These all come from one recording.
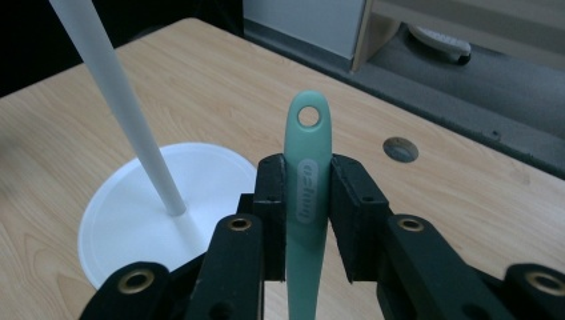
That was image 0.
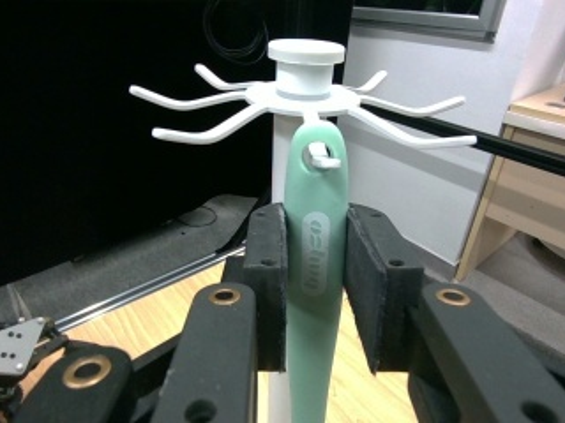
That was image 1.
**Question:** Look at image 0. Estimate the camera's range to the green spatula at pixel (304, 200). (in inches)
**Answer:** 4.2 in.

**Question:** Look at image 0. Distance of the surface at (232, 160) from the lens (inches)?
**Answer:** 14.8 in.

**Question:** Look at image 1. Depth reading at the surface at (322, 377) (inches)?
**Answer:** 5.5 in.

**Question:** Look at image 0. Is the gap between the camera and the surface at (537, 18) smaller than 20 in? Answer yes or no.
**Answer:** No.

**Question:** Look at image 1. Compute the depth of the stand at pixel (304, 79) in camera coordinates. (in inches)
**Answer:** 4.7 in.

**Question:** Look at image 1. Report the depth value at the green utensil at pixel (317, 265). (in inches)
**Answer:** 4.2 in.

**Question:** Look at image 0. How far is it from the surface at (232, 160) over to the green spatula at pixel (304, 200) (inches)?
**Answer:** 11.0 in.

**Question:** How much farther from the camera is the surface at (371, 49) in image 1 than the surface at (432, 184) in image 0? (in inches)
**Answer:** 46.0 in.

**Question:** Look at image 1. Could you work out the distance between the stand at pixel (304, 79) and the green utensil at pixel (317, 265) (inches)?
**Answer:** 2.2 in.

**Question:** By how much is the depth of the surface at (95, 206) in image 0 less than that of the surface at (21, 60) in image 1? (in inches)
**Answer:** 29.4 in.

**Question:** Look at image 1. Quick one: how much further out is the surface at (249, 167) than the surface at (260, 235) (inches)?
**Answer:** 71.2 in.

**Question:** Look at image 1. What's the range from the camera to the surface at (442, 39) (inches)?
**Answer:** 51.8 in.

